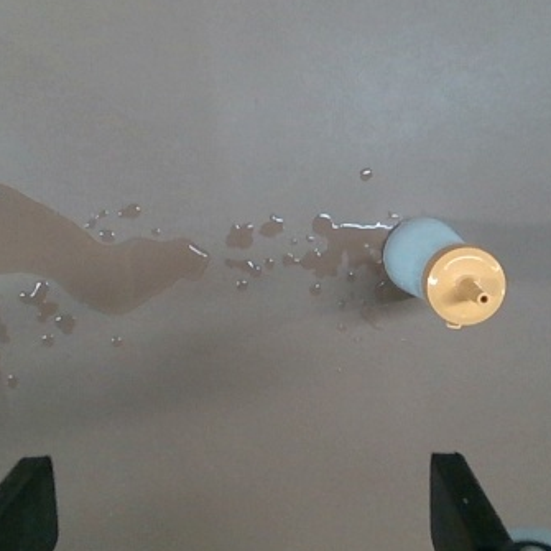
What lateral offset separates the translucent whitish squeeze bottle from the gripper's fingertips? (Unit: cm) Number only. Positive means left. -12.2
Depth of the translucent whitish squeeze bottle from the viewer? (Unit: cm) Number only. 42.4
